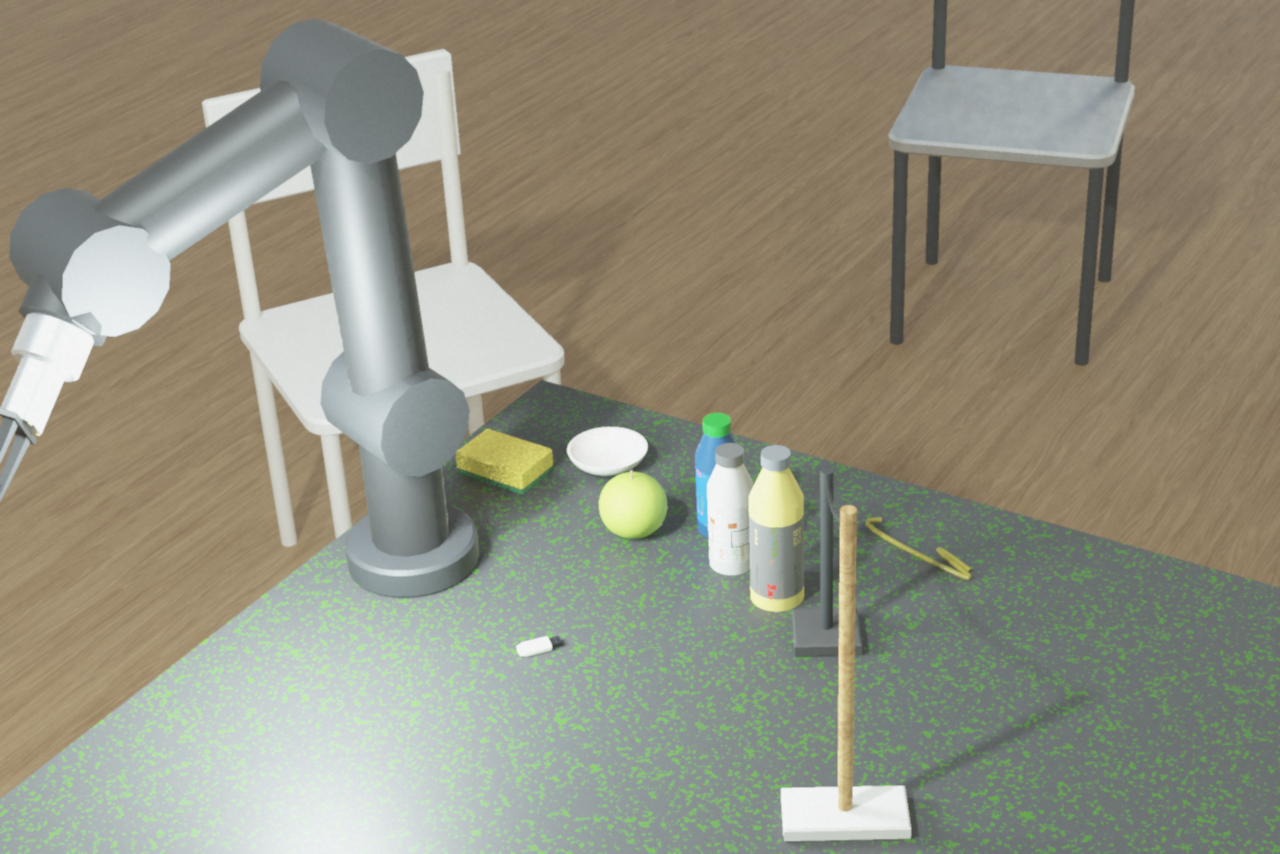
How far off is the spot at [610, 515] from whoever took this picture?
(1) 31 ft
(2) 7 ft
(3) 15 ft
(4) 65 ft
Answer:
(2) 7 ft
Depth of the sponge at [504, 461] from the viewer?
(1) 8 ft
(2) 4 ft
Answer:
(1) 8 ft
What is the depth separation between the bottle at [776, 534] and the spot at [250, 276], the farther of the two?
(1) 4 ft
(2) 7 ft
Answer:
(1) 4 ft
Range to the spot at [798, 818]?
(1) 6 ft
(2) 3 ft
Answer:
(1) 6 ft
